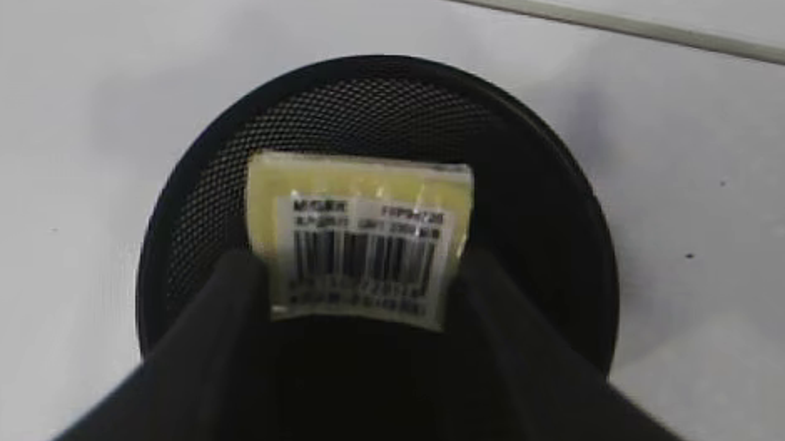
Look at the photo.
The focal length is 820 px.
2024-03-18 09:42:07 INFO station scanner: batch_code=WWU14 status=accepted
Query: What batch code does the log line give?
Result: The batch code is WWU14.
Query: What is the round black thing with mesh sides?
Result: An open mesh container
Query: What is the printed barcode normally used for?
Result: Scanning to identify a product
Query: Before I do anything, I need to know how wide the item seen at (359, 236) is. A rough figure will do.
Result: 0.03 metres
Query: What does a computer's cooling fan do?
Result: It moves air through the computer to keep its parts from overheating.
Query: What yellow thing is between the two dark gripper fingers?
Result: Packet
